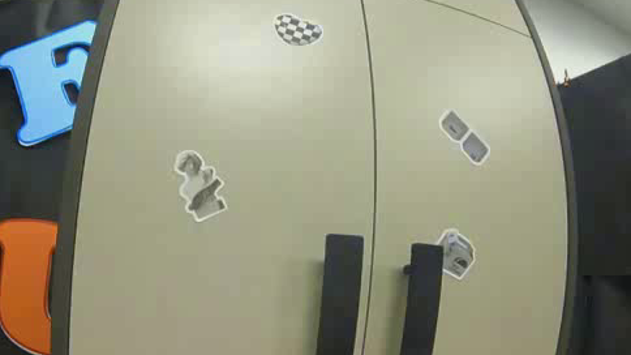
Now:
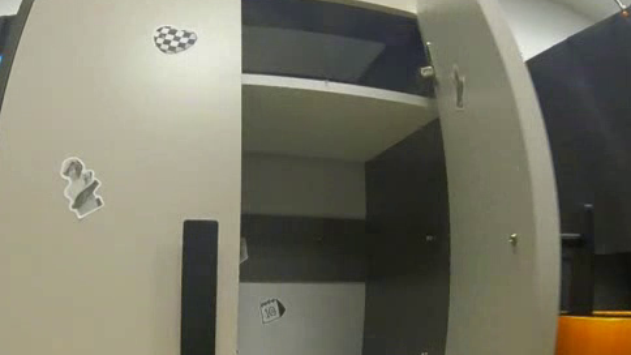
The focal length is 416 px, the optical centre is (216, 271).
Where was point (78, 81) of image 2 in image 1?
[193, 64]
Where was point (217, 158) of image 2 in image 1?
[351, 163]
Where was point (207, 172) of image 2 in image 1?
[341, 178]
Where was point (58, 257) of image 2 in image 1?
[169, 265]
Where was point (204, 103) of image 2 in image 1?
[334, 102]
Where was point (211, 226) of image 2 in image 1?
[356, 242]
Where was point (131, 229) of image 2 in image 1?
[256, 237]
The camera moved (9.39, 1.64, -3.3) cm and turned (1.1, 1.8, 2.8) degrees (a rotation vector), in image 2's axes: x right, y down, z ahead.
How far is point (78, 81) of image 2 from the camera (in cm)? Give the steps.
In image 1: (193, 64)
Lens distortion: too large to triangulate
Depth by eye ≈ 35.1 cm
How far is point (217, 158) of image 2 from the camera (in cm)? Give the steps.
In image 1: (351, 163)
Lens distortion: too large to triangulate
Depth by eye ≈ 36.0 cm
